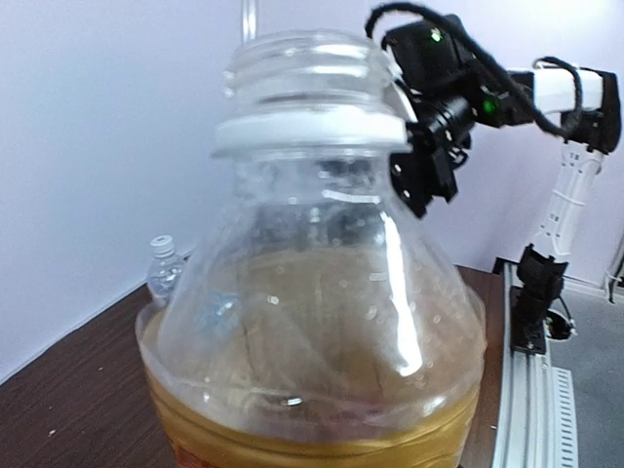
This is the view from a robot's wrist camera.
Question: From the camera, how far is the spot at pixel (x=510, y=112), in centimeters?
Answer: Estimated at 25.8 cm.

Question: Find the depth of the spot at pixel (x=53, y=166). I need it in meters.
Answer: Approximately 0.426 m.

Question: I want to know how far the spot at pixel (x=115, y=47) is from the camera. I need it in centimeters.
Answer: It's about 46.6 cm away.

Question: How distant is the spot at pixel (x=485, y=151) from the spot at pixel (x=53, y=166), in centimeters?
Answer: Around 86.2 cm.

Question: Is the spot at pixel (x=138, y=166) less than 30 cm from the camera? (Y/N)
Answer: N.

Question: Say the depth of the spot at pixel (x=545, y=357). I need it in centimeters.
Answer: It's 44.6 cm away.

